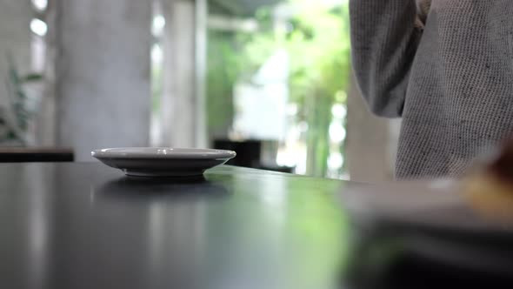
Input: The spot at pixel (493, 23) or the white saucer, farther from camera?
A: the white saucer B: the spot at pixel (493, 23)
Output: B: the spot at pixel (493, 23)
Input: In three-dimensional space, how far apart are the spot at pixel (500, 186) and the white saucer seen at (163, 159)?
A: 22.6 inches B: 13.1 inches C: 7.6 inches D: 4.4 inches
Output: B: 13.1 inches
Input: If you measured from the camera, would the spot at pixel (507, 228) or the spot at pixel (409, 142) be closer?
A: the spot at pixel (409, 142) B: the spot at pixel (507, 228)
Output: B: the spot at pixel (507, 228)
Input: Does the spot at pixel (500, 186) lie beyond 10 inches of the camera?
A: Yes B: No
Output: A: Yes
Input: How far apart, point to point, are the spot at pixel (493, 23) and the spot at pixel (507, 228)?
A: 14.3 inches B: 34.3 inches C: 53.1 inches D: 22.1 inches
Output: A: 14.3 inches
